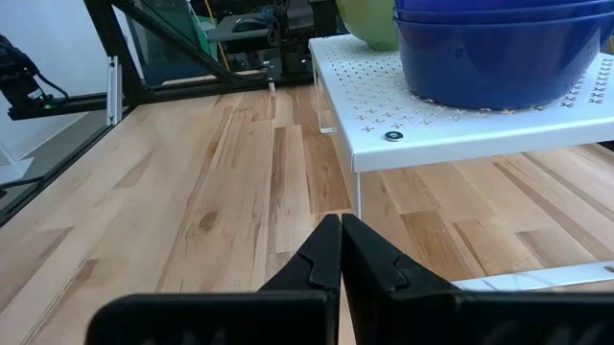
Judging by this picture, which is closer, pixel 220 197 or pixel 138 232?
pixel 138 232

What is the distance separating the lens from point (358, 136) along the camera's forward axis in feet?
0.532

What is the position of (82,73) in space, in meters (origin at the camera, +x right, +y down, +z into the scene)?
(-1.514, -0.660, 2.017)

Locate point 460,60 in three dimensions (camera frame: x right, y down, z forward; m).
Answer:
(0.075, -0.057, 0.156)

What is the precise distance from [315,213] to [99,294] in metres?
0.206

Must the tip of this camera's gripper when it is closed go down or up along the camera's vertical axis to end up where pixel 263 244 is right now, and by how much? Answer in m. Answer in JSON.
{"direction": "down", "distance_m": 0.049}

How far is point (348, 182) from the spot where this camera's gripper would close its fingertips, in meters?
0.259

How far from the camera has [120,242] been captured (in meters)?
0.317

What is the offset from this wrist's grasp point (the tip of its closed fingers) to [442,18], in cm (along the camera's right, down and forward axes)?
(5.1, -9.3, 3.8)

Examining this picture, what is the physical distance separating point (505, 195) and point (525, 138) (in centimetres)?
19.6

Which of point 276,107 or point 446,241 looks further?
point 276,107

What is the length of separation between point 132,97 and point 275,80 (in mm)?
327

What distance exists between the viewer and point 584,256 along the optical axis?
0.248 metres

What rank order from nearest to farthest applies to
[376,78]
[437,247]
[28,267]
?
[376,78]
[437,247]
[28,267]

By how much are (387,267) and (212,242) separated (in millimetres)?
269

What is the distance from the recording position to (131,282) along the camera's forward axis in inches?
10.72

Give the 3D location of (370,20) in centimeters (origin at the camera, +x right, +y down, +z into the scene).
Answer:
(5.3, -14.0, 28.3)

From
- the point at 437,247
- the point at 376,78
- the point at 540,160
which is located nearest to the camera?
the point at 376,78

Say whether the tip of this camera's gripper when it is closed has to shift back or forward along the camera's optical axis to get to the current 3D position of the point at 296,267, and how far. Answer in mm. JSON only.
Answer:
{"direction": "back", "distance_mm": 42}

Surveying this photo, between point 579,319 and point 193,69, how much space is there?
90.8 centimetres

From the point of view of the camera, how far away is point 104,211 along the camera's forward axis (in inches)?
14.48

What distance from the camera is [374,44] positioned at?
31.2cm

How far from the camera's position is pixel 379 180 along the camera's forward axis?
363 millimetres

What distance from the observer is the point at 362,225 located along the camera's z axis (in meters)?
0.093

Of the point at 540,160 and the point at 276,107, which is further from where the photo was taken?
the point at 276,107

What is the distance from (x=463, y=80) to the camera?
0.162 metres

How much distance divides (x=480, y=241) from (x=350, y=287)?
9.15 inches
